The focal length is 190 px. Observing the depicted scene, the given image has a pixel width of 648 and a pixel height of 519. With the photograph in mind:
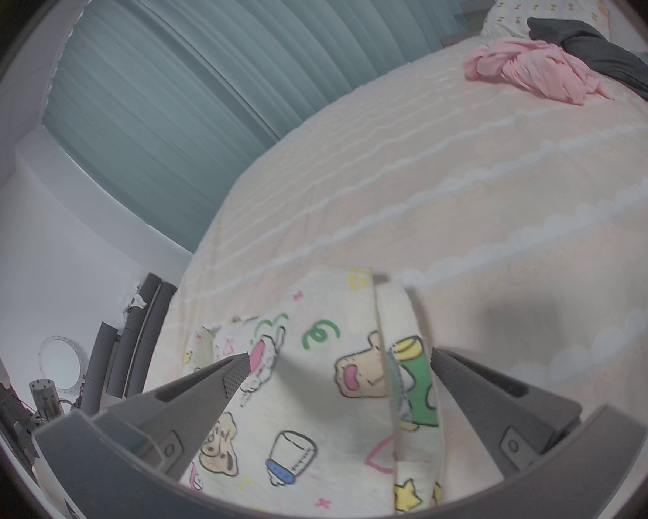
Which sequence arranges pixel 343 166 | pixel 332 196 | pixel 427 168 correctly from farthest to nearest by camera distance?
pixel 343 166, pixel 332 196, pixel 427 168

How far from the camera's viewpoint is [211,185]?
1.41 metres

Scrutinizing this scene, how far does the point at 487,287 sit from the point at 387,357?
0.243 ft

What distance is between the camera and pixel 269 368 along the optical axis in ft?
0.34

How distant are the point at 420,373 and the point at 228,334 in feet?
0.52

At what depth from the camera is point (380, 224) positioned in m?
0.17

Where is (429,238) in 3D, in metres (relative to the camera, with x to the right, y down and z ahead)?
(0.081, -0.016, 0.134)

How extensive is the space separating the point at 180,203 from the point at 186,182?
255 millimetres

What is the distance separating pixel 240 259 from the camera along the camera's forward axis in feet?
1.12

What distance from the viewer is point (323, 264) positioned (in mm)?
195

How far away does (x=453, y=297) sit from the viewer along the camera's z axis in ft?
0.34

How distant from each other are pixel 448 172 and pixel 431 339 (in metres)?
0.16

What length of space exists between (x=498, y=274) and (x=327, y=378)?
0.387ft

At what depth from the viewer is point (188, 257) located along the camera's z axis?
6.277ft

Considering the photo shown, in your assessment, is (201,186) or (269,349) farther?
(201,186)

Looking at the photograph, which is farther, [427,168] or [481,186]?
[427,168]

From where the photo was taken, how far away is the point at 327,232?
220mm

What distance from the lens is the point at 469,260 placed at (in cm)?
10.7

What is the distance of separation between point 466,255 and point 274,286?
199mm

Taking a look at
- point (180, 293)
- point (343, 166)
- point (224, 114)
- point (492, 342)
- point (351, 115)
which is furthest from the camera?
point (224, 114)

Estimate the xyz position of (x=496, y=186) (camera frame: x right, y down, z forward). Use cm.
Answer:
(14.0, -6.0, 11.4)

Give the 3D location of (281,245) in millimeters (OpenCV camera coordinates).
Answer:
(-61, -20, 272)

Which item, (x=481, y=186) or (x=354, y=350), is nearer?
(x=354, y=350)
